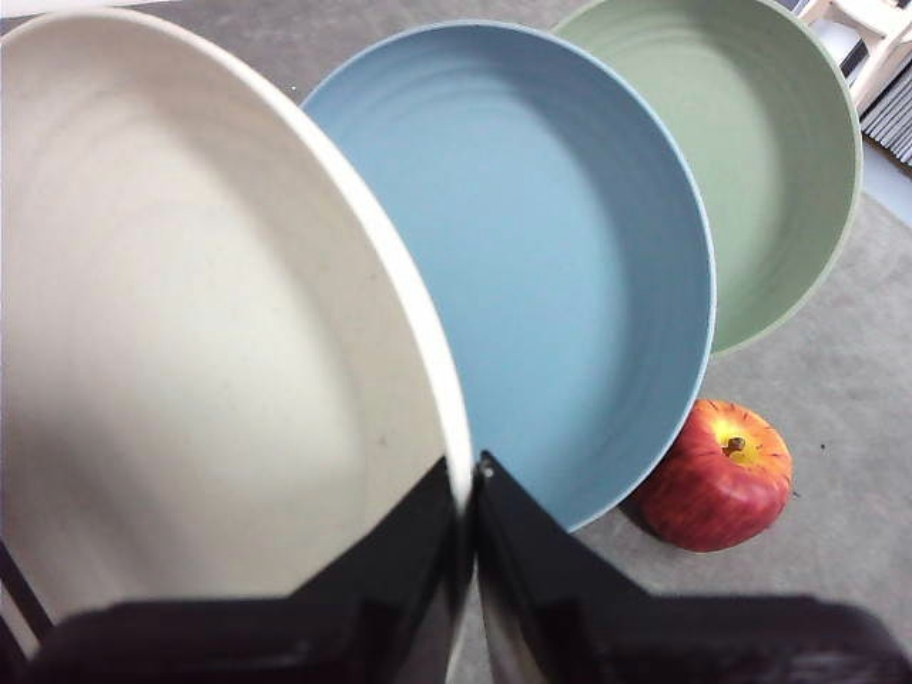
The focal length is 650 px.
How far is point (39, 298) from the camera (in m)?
0.184
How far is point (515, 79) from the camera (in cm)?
23.7
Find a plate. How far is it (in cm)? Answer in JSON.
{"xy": [200, 329], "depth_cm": 16.6}
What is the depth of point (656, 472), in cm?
31.6
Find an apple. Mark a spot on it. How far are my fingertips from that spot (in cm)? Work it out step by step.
Where the fingertips would meet: pixel (465, 473), depth ≈ 13.3 cm
Apple: pixel (717, 478), depth ≈ 30.0 cm
Forward = object depth − fingertip depth = 30.0 − 13.3 = 16.7 cm
Right of the fingertips ≈ 11.6 cm
Down from the fingertips ≈ 3.6 cm
Distance = √(forward² + right² + down²) = √(16.7² + 11.6² + 3.6²) = 20.6 cm
